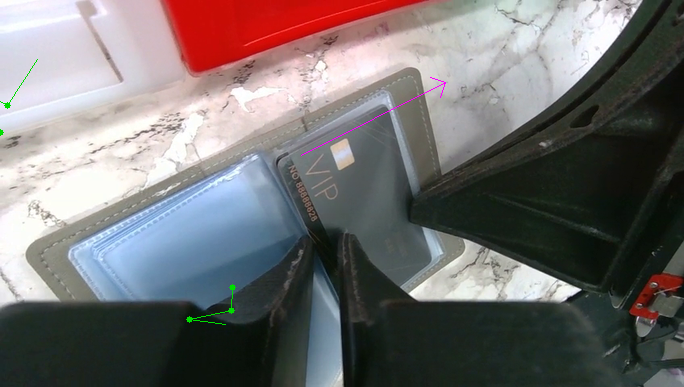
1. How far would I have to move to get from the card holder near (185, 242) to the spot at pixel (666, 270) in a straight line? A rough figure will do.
It's about 16 cm.
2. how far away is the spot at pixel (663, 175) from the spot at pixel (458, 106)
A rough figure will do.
10 cm
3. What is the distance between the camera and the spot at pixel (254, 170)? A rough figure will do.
It's 14 cm away.
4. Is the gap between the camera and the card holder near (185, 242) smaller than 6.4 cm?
no
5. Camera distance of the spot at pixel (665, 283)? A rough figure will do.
It's roughly 11 cm from the lens.
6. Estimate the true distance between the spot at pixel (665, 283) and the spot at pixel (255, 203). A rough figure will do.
roughly 14 cm
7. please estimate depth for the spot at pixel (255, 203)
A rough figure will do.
About 14 cm from the camera.
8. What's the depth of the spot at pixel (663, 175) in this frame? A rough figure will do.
10 cm.
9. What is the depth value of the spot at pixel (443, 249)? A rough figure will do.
The camera is 19 cm from the spot at pixel (443, 249).
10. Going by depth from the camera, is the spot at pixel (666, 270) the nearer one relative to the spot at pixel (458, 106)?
yes
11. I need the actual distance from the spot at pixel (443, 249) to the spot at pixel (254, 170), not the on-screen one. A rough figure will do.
About 11 cm apart.
